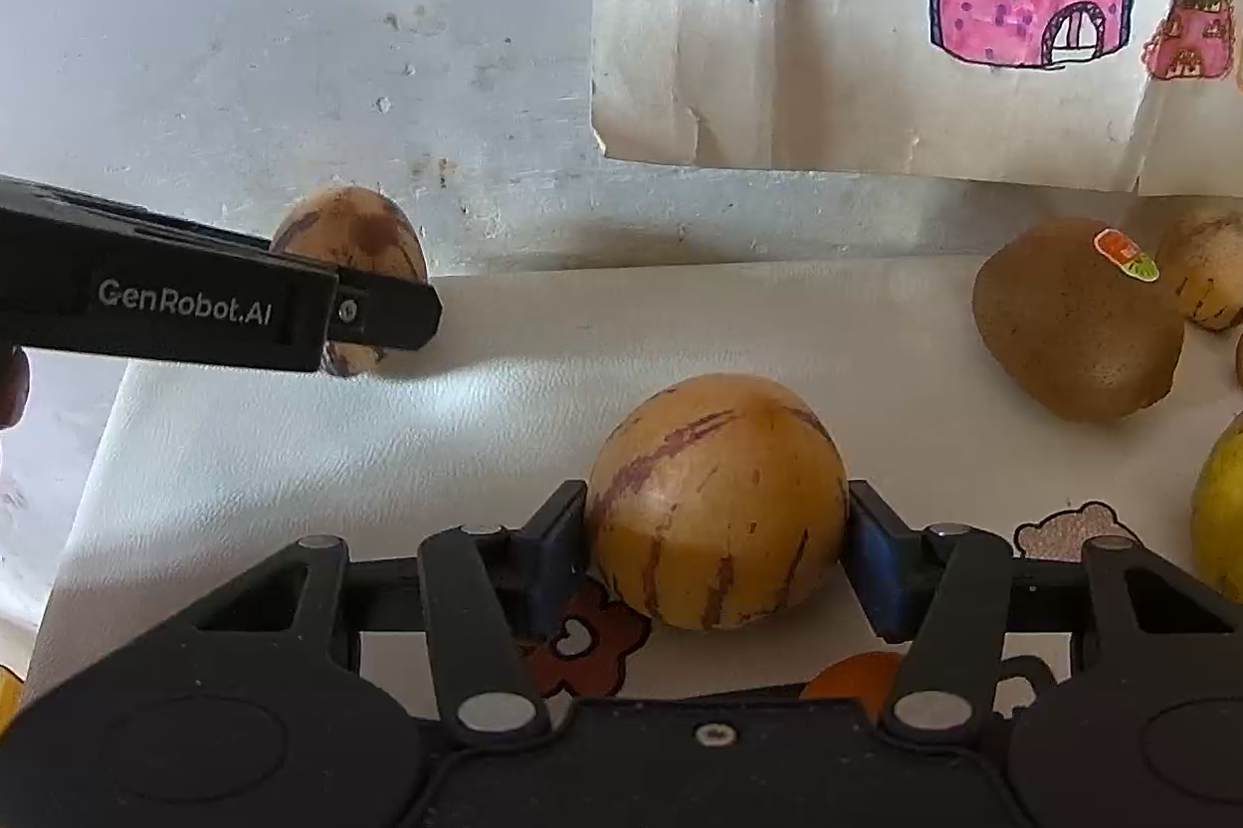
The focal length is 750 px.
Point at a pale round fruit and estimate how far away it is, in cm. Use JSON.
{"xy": [716, 497], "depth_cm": 11.1}
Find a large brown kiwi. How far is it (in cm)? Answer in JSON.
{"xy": [1086, 335], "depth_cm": 17.9}
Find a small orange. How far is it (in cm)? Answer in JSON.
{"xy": [865, 677], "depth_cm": 11.2}
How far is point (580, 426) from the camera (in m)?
0.190
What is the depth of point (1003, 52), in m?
0.209
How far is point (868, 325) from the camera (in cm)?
22.8
